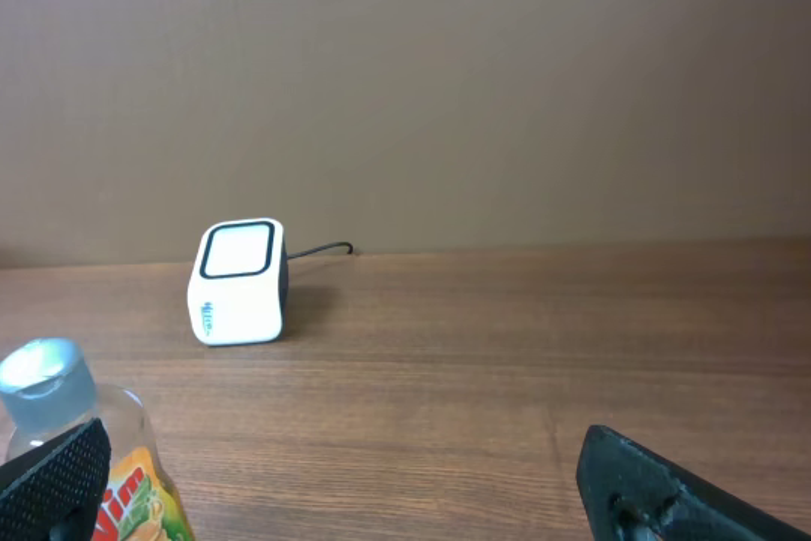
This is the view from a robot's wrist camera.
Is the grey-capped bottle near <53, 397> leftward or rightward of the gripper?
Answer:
The grey-capped bottle near <53, 397>? left.
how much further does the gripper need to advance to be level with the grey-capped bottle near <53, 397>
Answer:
0.07 m in the pointing direction.
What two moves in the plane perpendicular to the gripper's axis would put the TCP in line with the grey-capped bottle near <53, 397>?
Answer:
Go 0.10 m left and 0.04 m down.
